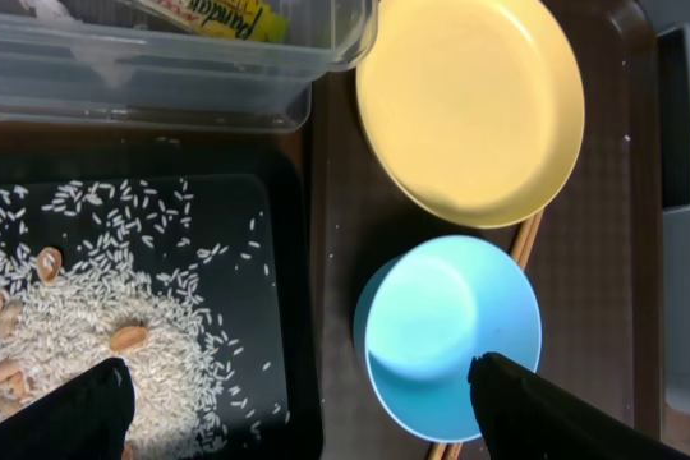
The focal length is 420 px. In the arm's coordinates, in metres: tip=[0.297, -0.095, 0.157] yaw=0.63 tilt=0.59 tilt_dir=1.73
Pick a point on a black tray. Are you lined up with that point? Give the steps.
Black tray: pixel (245, 184)
Going straight down, the gripper lands at: (217, 303)
Gap right in the picture ~ 0.016 m
Gap up in the picture ~ 0.073 m
Picture right, in the arm's axes = (cos(yaw), sin(yaw)) = (cos(0.63), sin(0.63)) = (0.808, 0.589)
Picture up, in the arm's axes = (-sin(yaw), cos(yaw)) = (-0.589, 0.808)
Move = gap right * picture right + gap up * picture up = 0.016 * (0.808, 0.589) + 0.073 * (-0.589, 0.808) = (-0.030, 0.068) m
New position = tip + move = (0.297, -0.095) + (-0.030, 0.068) = (0.267, -0.027) m
Length of the move = sqrt((-0.030)**2 + 0.068**2) = 0.074 m
Lined up (within 0.02 m)? 0.074 >= 0.02, so no
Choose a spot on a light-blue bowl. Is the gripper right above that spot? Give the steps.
Light-blue bowl: pixel (446, 311)
Going straight down, the gripper lands at: (217, 303)
Gap right in the picture ~ 0.157 m
Gap up in the picture ~ -0.008 m
Picture right, in the arm's axes = (cos(yaw), sin(yaw)) = (cos(0.63), sin(0.63)) = (0.808, 0.589)
Picture up, in the arm's axes = (-sin(yaw), cos(yaw)) = (-0.589, 0.808)
Move = gap right * picture right + gap up * picture up = 0.157 * (0.808, 0.589) + (-0.008) * (-0.589, 0.808) = (0.132, 0.086) m
New position = tip + move = (0.297, -0.095) + (0.132, 0.086) = (0.429, -0.009) m
Length of the move = sqrt(0.132**2 + 0.086**2) = 0.158 m
Lined up (within 0.02 m)? 0.158 >= 0.02, so no
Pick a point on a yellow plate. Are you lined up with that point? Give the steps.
Yellow plate: pixel (472, 97)
Going straight down, the gripper lands at: (217, 303)
Gap right in the picture ~ 0.180 m
Gap up in the picture ~ 0.147 m
Picture right, in the arm's axes = (cos(yaw), sin(yaw)) = (cos(0.63), sin(0.63)) = (0.808, 0.589)
Picture up, in the arm's axes = (-sin(yaw), cos(yaw)) = (-0.589, 0.808)
Move = gap right * picture right + gap up * picture up = 0.180 * (0.808, 0.589) + 0.147 * (-0.589, 0.808) = (0.059, 0.225) m
New position = tip + move = (0.297, -0.095) + (0.059, 0.225) = (0.356, 0.130) m
Length of the move = sqrt(0.059**2 + 0.225**2) = 0.233 m
Lined up (within 0.02 m)? 0.233 >= 0.02, so no
